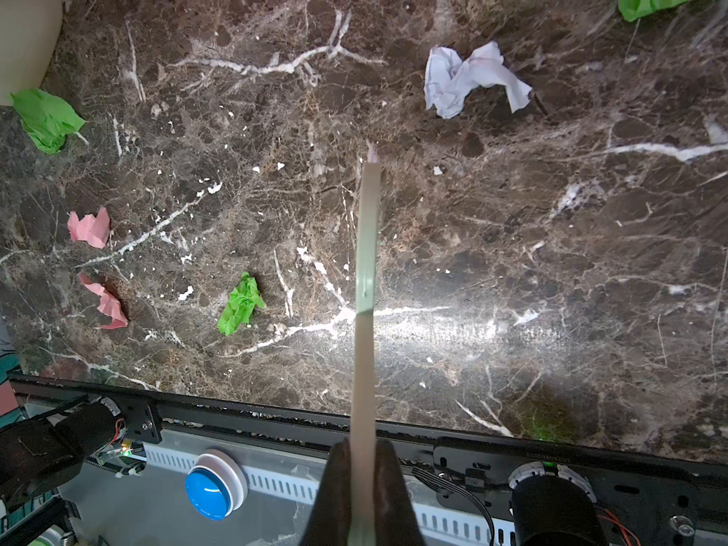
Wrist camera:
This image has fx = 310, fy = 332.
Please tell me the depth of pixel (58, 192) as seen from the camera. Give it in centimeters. 41.8 cm.
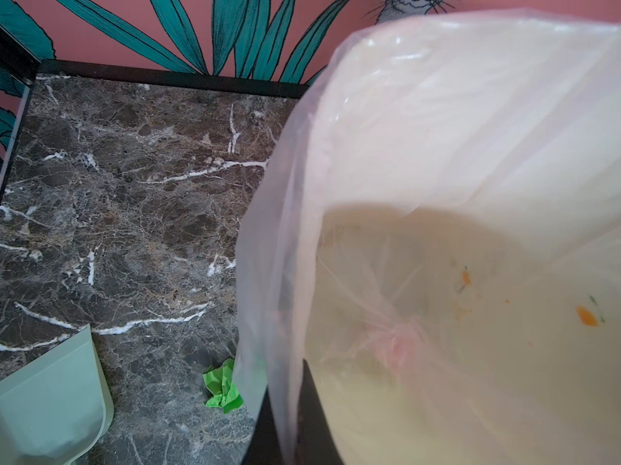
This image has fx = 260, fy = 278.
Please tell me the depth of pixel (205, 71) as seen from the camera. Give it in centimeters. 38.4 cm.
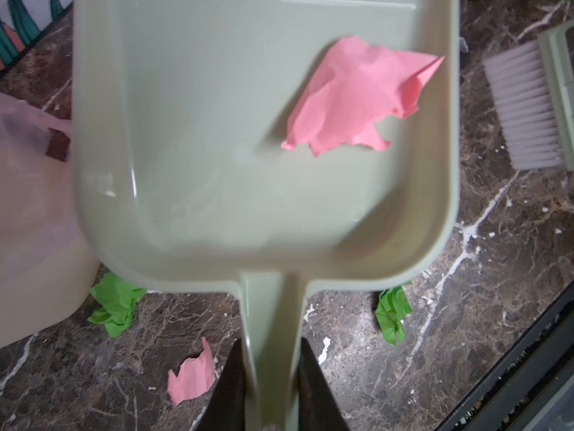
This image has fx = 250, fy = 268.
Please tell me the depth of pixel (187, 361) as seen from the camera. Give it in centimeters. 29.7 cm.
